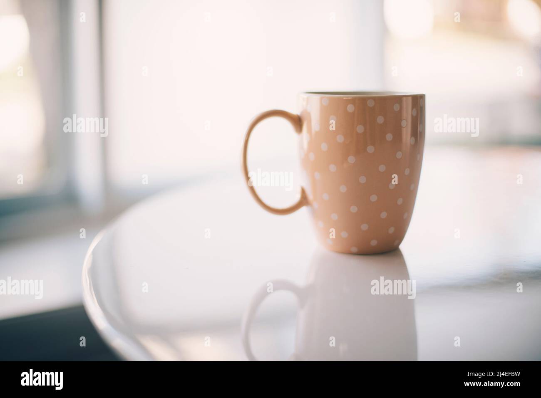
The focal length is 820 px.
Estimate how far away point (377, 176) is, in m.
0.534
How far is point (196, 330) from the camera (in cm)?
45.6
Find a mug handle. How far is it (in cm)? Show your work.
Location: (297, 129)
Endpoints: (269, 110), (278, 214)
Span in pixels = √((278 - 269)² + (214 - 110)²) = 104 px
Real span ≈ 7.1 cm
Depth = focal length × real span / span in pixels = 820 × 7.1 / 104 = 56.0 cm
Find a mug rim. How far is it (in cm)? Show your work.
Location: (359, 93)
Endpoints: (299, 93), (424, 95)
Span in pixels = √((424 - 299)² + (95 - 93)²) = 125 px
Real span ≈ 8.8 cm
Depth = focal length × real span / span in pixels = 820 × 8.8 / 125 = 57.7 cm
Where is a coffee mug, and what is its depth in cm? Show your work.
Location: (356, 166)
Endpoints: (351, 92), (359, 252)
Span in pixels = √((359 - 351)² + (252 - 92)²) = 160 px
Real span ≈ 10.6 cm
Depth = focal length × real span / span in pixels = 820 × 10.6 / 160 = 54.3 cm
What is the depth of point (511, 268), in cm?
53.5
